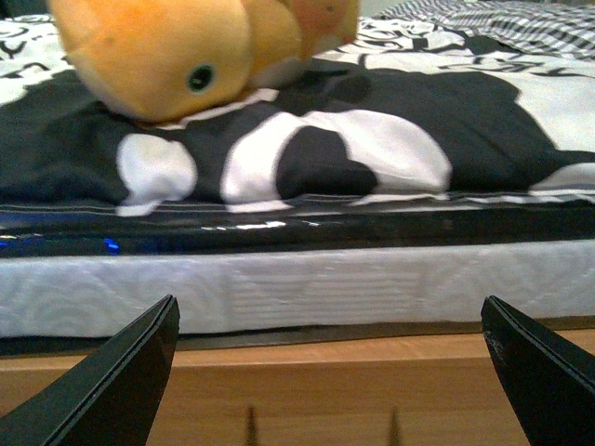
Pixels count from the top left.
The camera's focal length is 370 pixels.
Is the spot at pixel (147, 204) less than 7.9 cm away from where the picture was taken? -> Nope.
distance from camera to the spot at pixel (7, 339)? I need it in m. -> Roughly 0.208 m from the viewpoint.
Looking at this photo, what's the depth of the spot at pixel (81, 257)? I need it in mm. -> It's about 185 mm away.
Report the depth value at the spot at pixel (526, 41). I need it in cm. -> Depth: 65.8 cm.
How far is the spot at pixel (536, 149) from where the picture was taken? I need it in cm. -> That's 19.7 cm.
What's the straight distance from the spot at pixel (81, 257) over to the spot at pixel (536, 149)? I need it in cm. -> Just about 24.5 cm.
